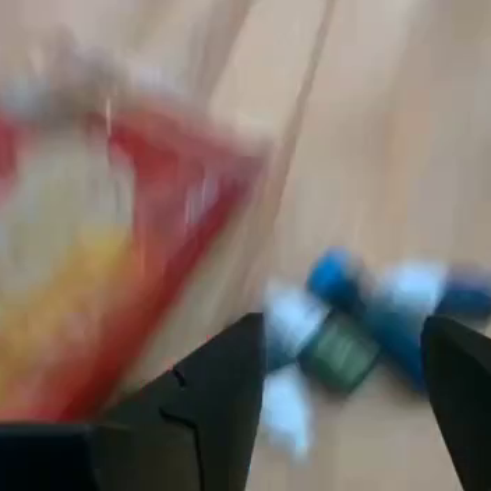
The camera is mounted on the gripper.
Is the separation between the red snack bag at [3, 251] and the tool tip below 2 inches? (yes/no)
no
